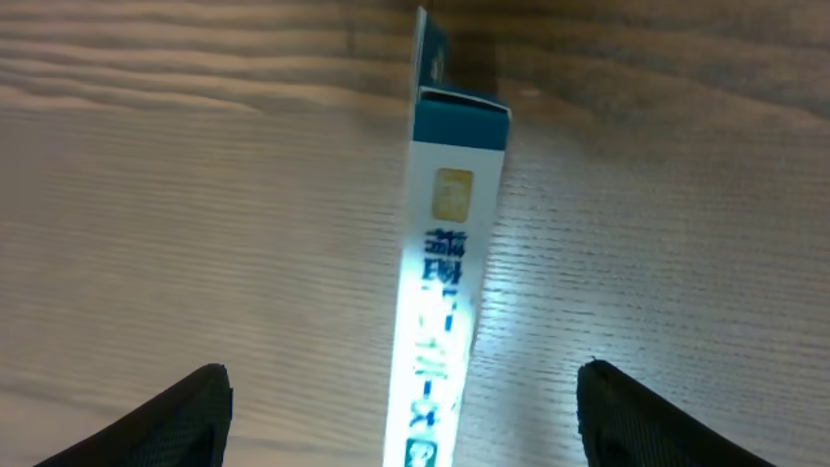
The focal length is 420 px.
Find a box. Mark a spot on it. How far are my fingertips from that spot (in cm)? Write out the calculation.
Where the fingertips would meet: at (414, 383), depth: about 9.5 cm
Box: at (459, 118), depth: about 8.6 cm
Forward = object depth - fingertip depth = 8.6 - 9.5 = -0.9 cm
Right of the fingertips: about 0.9 cm
Down from the fingertips: about -5.7 cm
Distance = sqrt(forward^2 + right^2 + down^2) = sqrt((-0.9)^2 + 0.9^2 + (-5.7)^2) = 5.8 cm
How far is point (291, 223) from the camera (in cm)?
19.6
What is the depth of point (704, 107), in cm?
14.5
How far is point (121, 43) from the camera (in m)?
0.184
